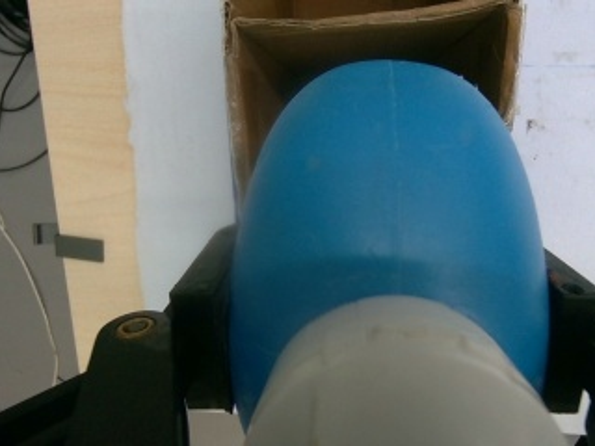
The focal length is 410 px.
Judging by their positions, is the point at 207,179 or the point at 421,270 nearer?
the point at 421,270

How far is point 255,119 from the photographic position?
0.537ft

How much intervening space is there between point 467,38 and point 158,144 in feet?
0.833

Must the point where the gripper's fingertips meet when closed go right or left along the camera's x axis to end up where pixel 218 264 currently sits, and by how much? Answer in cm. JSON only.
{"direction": "left", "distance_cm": 3.4}

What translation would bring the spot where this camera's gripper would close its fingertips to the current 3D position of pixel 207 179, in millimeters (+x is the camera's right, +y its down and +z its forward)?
(-91, -43, 221)

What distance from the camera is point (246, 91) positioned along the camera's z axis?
15.1 cm

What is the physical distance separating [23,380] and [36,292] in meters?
0.308

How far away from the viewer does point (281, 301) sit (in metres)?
0.072

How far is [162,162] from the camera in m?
0.337

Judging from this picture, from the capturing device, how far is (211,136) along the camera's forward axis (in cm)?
32.5

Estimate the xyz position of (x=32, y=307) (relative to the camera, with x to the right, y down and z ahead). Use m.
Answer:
(-0.767, 0.246, 1.225)

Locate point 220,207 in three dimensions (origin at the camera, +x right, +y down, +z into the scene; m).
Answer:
(-0.063, -0.013, 0.338)

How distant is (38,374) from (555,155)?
1.489 metres

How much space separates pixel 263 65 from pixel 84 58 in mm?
241

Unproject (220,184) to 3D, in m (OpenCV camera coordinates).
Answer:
(-0.062, -0.031, 0.333)

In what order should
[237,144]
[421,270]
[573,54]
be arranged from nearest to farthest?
[421,270], [237,144], [573,54]

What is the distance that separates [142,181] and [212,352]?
29.6 cm

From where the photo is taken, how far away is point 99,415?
0.178ft

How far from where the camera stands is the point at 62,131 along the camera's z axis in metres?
0.356

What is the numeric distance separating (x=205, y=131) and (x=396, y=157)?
0.274 metres

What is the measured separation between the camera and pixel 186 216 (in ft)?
1.132

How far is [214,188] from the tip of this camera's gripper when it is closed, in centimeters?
24.1

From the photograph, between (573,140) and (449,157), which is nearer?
(449,157)

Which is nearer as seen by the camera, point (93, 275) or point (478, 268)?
point (478, 268)

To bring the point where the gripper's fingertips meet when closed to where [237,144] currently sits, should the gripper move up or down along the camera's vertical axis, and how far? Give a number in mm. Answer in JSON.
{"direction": "up", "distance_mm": 37}

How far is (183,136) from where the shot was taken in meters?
0.329

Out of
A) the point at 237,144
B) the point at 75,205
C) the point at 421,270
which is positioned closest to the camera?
the point at 421,270
